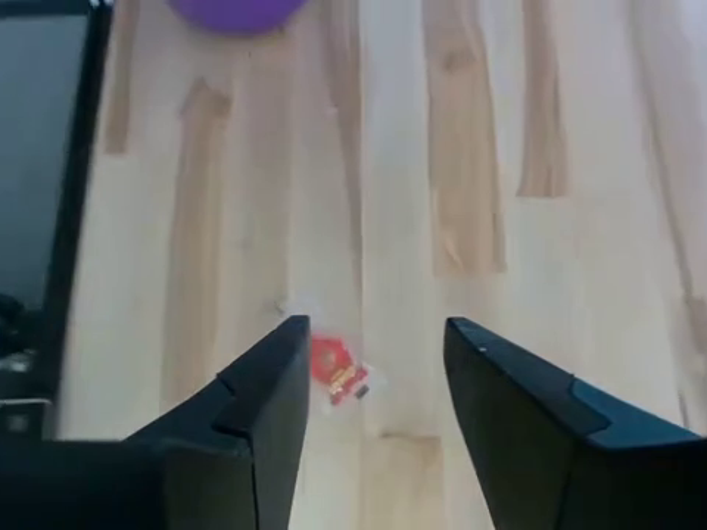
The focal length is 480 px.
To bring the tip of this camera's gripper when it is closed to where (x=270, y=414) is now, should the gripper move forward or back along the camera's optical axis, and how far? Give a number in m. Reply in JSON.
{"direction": "back", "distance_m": 0.044}

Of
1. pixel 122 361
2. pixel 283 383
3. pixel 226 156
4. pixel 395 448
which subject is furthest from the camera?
pixel 226 156

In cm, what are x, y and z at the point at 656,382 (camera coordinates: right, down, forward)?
(16.8, 6.5, 26.7)

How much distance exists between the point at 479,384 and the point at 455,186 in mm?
230

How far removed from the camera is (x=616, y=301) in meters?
0.28

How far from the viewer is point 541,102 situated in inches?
12.30

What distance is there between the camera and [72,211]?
31.9 centimetres

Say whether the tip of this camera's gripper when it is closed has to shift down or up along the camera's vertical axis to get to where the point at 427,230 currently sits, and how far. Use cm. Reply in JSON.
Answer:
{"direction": "up", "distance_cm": 4.0}

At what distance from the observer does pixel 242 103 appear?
0.33 meters

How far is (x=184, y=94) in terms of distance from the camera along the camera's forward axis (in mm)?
334

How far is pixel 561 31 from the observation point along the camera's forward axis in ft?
1.06

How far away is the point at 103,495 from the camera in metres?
0.03

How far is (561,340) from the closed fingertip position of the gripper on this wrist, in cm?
20.2

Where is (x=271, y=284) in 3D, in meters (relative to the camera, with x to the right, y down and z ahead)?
(-0.051, 0.012, 0.297)

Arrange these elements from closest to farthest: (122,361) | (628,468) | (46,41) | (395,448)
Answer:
(628,468) → (395,448) → (122,361) → (46,41)

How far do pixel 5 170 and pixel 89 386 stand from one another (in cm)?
129.3

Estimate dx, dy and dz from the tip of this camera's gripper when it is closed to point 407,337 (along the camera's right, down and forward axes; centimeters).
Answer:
(2.3, 2.5, 17.4)

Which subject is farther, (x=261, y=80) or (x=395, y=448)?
(x=261, y=80)

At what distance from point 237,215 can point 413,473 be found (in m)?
0.19

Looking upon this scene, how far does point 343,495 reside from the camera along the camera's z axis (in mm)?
266

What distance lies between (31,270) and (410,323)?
1.24m

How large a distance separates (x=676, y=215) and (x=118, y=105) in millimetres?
374

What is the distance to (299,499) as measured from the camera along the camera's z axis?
26.7 cm

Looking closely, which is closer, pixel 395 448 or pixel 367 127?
pixel 395 448

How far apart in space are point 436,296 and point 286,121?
15.4 centimetres

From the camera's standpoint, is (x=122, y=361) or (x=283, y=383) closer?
(x=283, y=383)

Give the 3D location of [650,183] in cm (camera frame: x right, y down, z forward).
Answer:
(18.1, -5.0, 29.4)
